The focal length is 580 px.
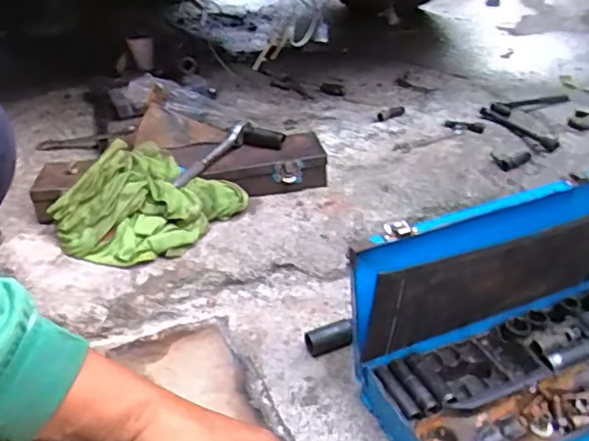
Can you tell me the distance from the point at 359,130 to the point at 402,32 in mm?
1021

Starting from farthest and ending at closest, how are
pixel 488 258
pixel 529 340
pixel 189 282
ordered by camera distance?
pixel 189 282
pixel 529 340
pixel 488 258

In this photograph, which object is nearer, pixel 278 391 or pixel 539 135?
pixel 278 391

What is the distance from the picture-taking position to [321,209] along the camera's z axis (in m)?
0.831

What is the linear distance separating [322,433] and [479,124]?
30.42 inches

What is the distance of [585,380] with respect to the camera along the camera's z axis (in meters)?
0.552

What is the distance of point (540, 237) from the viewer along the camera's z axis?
1.753ft

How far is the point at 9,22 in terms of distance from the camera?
5.278 ft

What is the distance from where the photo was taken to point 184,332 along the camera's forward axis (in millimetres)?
661

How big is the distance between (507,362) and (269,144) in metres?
0.487

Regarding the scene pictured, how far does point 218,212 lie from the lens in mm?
806

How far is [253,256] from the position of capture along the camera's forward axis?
74.8cm

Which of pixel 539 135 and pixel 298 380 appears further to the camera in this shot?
pixel 539 135

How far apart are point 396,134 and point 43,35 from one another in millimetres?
1104

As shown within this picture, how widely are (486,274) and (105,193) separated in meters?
0.498

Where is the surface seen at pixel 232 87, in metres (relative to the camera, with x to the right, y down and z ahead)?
(-0.149, -0.322, 1.402)

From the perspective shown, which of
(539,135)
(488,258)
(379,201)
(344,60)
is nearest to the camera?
(488,258)

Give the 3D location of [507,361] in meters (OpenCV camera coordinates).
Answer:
(0.219, 0.145, 0.599)

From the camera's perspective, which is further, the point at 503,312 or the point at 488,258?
the point at 503,312

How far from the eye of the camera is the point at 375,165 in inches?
38.24

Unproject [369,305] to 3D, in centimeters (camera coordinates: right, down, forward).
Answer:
(6.7, 7.6, 52.0)

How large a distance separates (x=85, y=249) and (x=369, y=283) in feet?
1.356

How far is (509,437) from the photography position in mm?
502
